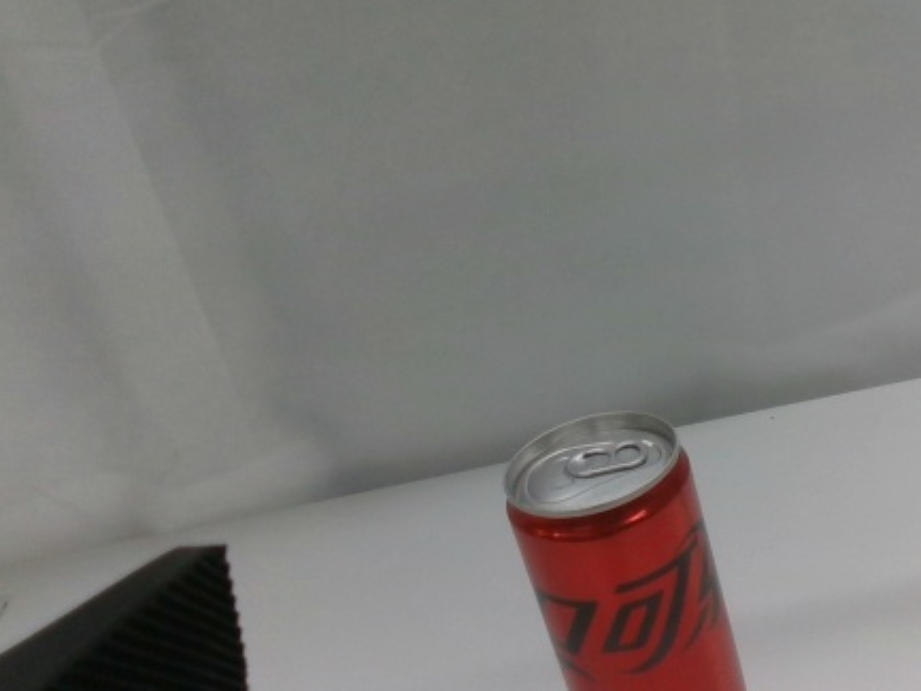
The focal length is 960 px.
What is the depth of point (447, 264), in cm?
58.3
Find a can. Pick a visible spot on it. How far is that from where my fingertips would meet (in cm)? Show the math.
Where the fingertips would meet: at (653, 616), depth ≈ 11.9 cm
Can: at (628, 575), depth ≈ 26.1 cm
Forward = object depth - fingertip depth = 26.1 - 11.9 = 14.2 cm
Right of the fingertips ≈ 0.2 cm
Down from the fingertips ≈ 2.7 cm
Straight-line distance = sqrt(forward^2 + right^2 + down^2) = sqrt(14.2^2 + 0.2^2 + 2.7^2) = 14.5 cm
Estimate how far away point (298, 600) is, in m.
0.533
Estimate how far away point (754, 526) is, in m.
0.490
